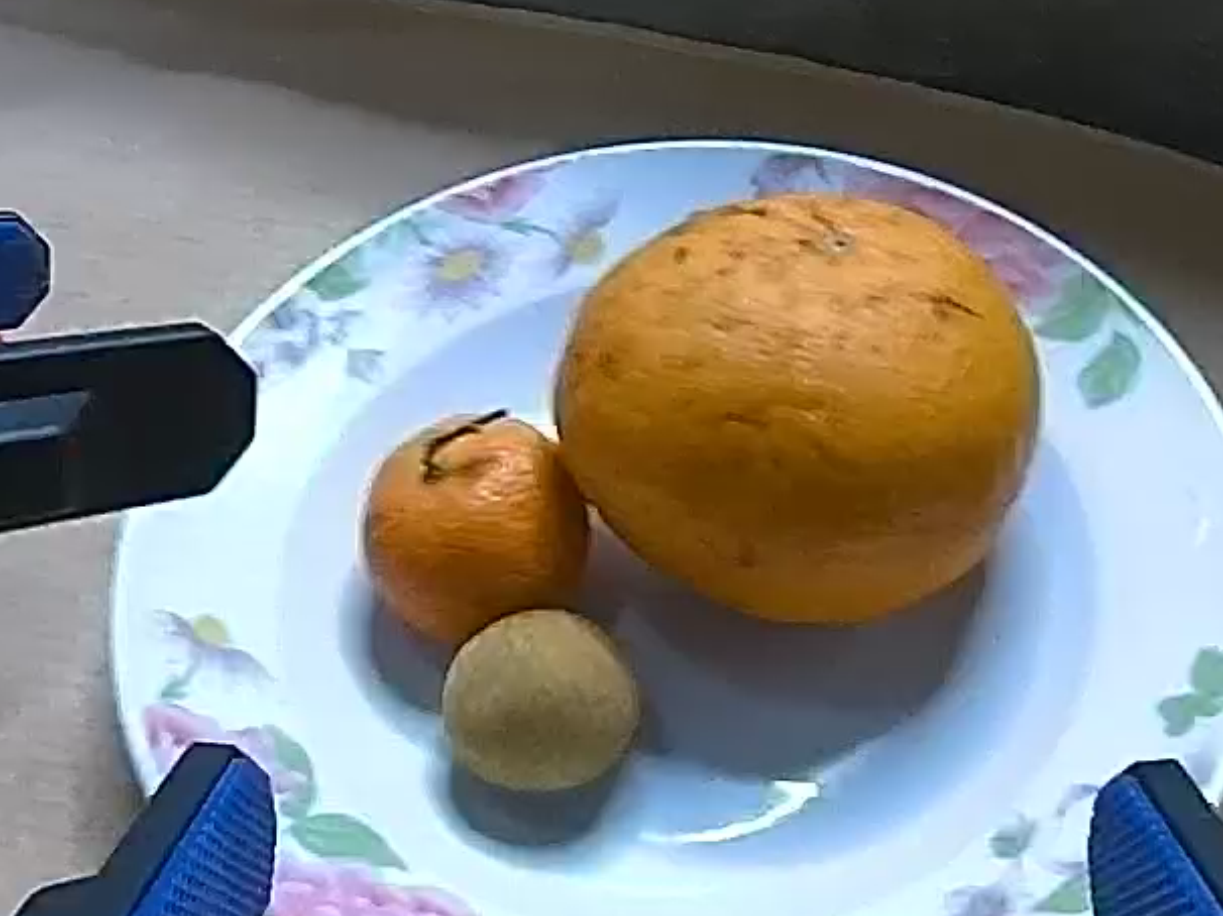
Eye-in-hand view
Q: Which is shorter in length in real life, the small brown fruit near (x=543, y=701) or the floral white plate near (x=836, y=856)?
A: The small brown fruit.
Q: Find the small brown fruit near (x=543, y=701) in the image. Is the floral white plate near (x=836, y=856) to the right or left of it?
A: Right.
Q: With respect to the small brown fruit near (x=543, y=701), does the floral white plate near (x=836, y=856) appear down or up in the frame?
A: Down.
